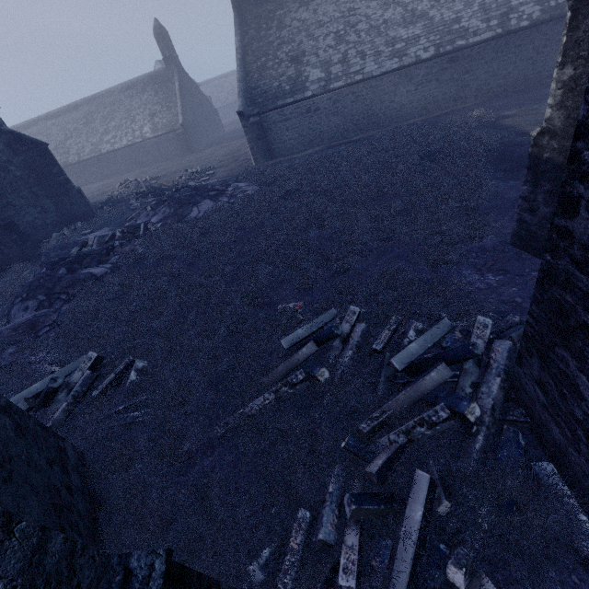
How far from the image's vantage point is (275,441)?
4098mm

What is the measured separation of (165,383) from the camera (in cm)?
535

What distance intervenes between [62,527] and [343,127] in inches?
838

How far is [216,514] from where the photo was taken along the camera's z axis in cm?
339

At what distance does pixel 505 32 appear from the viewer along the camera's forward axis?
50.7 ft

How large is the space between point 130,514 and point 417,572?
3.35m

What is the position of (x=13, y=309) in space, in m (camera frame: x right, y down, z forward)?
(-9.58, 0.52, 10.03)

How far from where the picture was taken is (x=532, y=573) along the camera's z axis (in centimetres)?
256

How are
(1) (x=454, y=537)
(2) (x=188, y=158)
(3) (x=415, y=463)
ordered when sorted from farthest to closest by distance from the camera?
(2) (x=188, y=158)
(3) (x=415, y=463)
(1) (x=454, y=537)

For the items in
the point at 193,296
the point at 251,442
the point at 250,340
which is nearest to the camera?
the point at 251,442

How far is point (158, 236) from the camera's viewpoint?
12000mm

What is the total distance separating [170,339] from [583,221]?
6437 mm

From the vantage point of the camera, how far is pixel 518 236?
6.11 m

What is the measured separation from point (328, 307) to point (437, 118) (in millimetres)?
16880

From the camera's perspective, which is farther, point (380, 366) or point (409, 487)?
point (380, 366)

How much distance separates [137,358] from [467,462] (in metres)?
6.04

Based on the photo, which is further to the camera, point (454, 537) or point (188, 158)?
point (188, 158)

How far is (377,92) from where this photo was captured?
57.8 feet

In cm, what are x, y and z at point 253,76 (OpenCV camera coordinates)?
(-265, -1408, 1905)

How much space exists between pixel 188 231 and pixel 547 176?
10.9m

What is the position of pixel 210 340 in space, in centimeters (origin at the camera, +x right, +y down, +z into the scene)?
(-176, 95, 616)

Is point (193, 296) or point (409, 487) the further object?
point (193, 296)

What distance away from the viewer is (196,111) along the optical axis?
125ft
